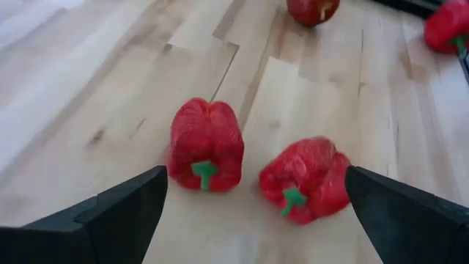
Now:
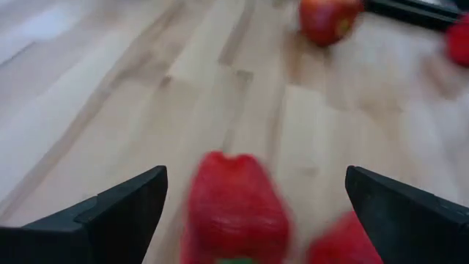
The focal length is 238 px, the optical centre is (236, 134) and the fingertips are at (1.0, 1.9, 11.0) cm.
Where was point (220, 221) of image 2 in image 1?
[193, 138]
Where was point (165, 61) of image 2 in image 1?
[168, 32]
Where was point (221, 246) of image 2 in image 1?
[192, 154]
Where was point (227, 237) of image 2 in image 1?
[197, 148]
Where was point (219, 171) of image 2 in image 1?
[198, 109]
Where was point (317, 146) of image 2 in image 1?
[285, 108]
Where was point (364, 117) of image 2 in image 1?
[333, 90]
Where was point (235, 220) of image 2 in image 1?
[204, 138]
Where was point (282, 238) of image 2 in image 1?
[235, 152]
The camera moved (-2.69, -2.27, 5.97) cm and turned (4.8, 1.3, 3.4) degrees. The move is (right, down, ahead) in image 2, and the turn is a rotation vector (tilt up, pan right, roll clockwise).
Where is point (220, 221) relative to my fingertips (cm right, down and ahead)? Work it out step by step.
In image 1: (193, 138)
Lens distortion: small
Without the rotation = (193, 138) rotated by (-4.8, -1.3, -3.4) degrees = (188, 161)
Shift in y = 161 − 221 = -60 px
Pixels from centre = 161 − 134 = 27 px
Depth = (focal length × move down − pixels from centre × move ahead) ÷ shift = (238 × (-2.27) − 27 × 5.97) ÷ (-60) = (-540.26 − 161.19) ÷ (-60) = -701.45 ÷ (-60) = 11.7 cm
Right of the camera = (x − centre x) × depth ÷ focal length = (220 − 236) × 11.7 ÷ 238 = -0.8 cm
Down from the camera = (y − centre y) × depth ÷ focal length = (221 − 134) × 11.7 ÷ 238 = 4.3 cm
Offset = (right, down, depth) − fingertips = (-0.8, 4.3, 11.7) − (1.0, 1.9, 11.0) = (-1.8, 2.4, 0.7) cm
Is that point where the fingertips would close? no
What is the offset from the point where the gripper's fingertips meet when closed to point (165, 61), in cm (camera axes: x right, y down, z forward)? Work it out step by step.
In image 1: (168, 32)
Lens distortion: small
Without the rotation = (168, 32) rotated by (-4.8, -1.3, -3.4) degrees = (159, 58)
Shift in x = 159 − 165 = -6 px, too small to triangulate
Depth by eye ≈ 26.7 cm
Right of the camera = (x − centre x) × depth ÷ focal length = (165 − 236) × 26.7 ÷ 238 = -8.0 cm
Down from the camera = (y − centre y) × depth ÷ focal length = (61 − 134) × 26.7 ÷ 238 = -8.2 cm
Offset = (right, down, depth) − fingertips = (-8.0, -8.2, 26.7) − (1.0, 1.9, 11.0) = (-9.0, -10.1, 15.7) cm
Is that point where the fingertips would close? no
